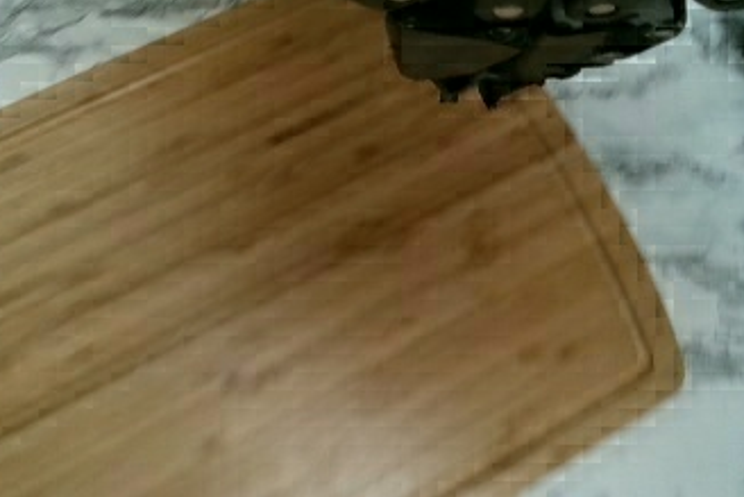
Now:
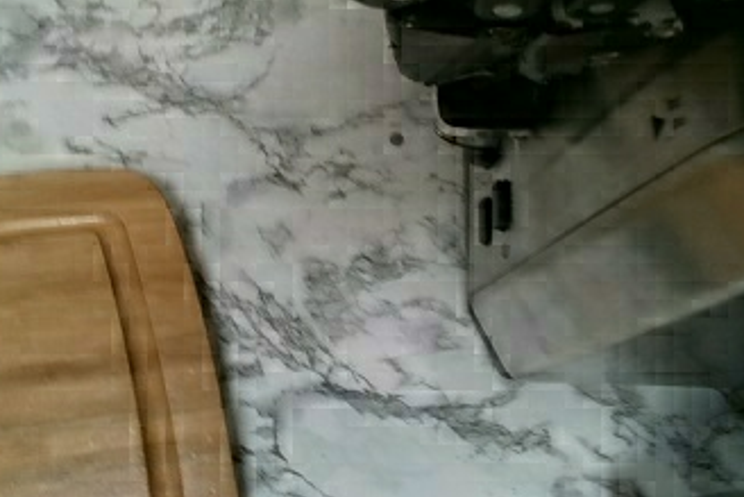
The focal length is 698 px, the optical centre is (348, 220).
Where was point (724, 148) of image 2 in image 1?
out of view
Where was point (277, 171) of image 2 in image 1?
out of view
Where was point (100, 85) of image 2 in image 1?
out of view
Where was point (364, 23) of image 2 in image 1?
out of view
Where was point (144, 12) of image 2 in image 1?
out of view
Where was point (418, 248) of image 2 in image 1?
out of view
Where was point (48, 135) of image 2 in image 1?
out of view
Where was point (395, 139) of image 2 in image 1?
out of view
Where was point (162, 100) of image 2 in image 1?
out of view
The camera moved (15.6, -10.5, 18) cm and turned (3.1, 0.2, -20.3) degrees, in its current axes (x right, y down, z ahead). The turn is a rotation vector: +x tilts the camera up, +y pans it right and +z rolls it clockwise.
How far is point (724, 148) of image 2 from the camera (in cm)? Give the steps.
Same point in image 1: out of view, so can't triangulate
Depth by eye ~ 12.3 cm
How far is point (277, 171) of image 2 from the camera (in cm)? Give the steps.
Same point in image 1: out of view, so can't triangulate
Depth by eye ~ 27.3 cm
